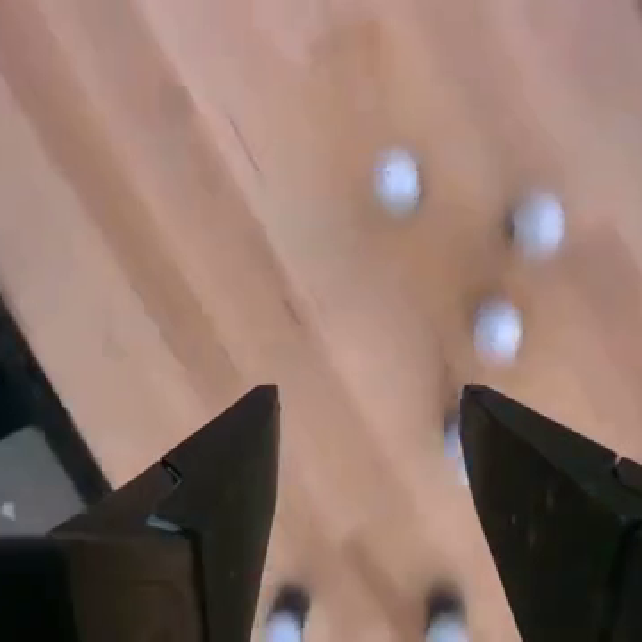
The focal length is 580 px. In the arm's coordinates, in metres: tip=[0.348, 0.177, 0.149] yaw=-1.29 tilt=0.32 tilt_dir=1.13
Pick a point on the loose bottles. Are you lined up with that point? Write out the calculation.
Loose bottles: pixel (498, 330)
Spot straight below the gripper: (436, 309)
Error right in the picture ≈ 0.025 m
Error up in the picture ≈ -0.002 m
Picture right, in the arm's axes = (cos(yaw), sin(yaw)) = (cos(-1.29), sin(-1.29)) = (0.277, -0.961)
Picture up, in the arm's axes = (-sin(yaw), cos(yaw)) = (0.961, 0.277)
Move = error right · picture right + error up · picture up = 0.025 · (0.277, -0.961) + (-0.002) · (0.961, 0.277) = (0.005, -0.025) m
New position = tip + move = (0.348, 0.177) + (0.005, -0.025) = (0.353, 0.152) m
Distance to move = √(0.005² + (-0.025)²) = 0.025 m
Lined up (within 0.02 m)? 0.025 ≥ 0.02, so no
